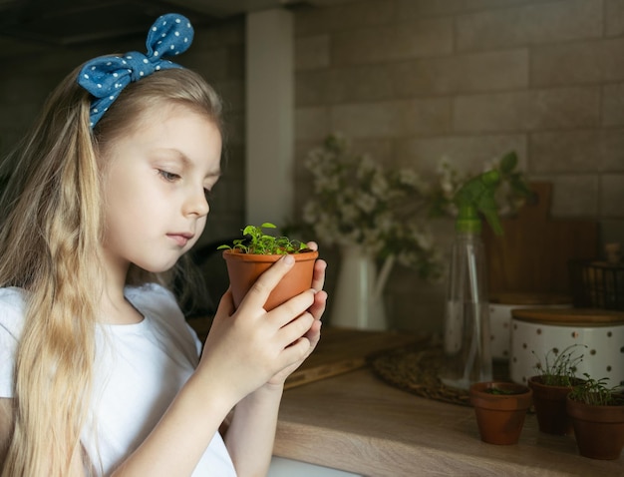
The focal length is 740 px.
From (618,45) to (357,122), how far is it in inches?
23.8

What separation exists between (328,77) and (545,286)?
730 mm

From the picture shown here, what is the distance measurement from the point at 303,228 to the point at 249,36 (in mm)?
494

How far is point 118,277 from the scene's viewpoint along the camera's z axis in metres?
1.04

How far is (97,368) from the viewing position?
0.92 m

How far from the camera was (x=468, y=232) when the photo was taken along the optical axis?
3.93 feet

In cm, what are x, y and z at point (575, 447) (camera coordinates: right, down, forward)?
(32, 25, 89)

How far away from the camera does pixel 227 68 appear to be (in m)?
1.93

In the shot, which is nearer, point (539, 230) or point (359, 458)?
point (359, 458)

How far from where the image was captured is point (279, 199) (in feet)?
6.08

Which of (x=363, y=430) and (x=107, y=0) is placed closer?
(x=363, y=430)

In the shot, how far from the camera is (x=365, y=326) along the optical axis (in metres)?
1.68

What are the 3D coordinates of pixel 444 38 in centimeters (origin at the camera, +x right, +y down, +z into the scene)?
(29, -44, 164)

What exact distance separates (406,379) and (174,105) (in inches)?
22.5

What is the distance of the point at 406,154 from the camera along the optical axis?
1709mm

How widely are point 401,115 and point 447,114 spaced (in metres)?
0.11

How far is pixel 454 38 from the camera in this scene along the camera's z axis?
5.34 ft

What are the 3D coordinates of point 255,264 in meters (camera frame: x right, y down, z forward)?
(-0.06, 0.03, 0.82)

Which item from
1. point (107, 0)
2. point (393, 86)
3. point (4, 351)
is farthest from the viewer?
point (393, 86)

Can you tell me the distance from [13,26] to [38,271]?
84 centimetres

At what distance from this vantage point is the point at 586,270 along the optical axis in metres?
1.26

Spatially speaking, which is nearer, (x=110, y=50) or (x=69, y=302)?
(x=69, y=302)

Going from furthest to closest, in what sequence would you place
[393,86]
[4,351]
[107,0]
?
[393,86]
[107,0]
[4,351]
